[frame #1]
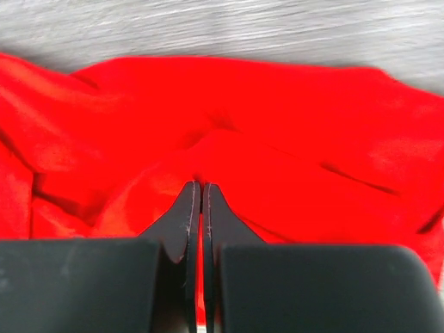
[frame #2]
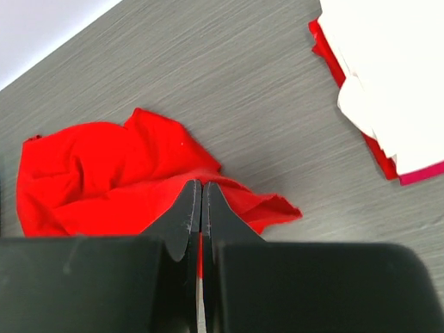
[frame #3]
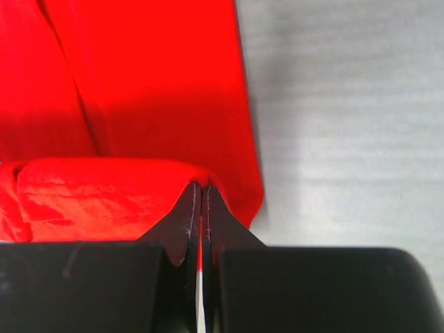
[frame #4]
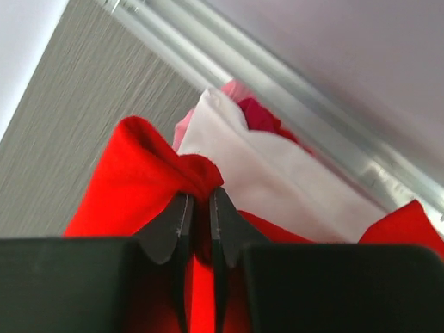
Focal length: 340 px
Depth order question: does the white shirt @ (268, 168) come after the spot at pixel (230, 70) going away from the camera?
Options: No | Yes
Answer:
No
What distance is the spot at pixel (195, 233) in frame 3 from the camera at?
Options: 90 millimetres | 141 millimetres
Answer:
90 millimetres
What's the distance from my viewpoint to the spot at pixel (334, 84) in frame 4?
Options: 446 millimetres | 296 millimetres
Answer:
296 millimetres
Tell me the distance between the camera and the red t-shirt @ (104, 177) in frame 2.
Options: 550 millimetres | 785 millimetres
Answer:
550 millimetres
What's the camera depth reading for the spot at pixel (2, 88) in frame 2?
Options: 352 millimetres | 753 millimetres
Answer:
753 millimetres
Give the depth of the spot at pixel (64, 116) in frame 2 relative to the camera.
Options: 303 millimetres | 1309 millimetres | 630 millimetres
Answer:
630 millimetres
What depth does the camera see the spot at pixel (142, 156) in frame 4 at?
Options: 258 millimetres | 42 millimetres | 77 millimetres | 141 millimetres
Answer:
141 millimetres
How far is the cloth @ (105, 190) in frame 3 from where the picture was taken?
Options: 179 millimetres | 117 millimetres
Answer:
179 millimetres
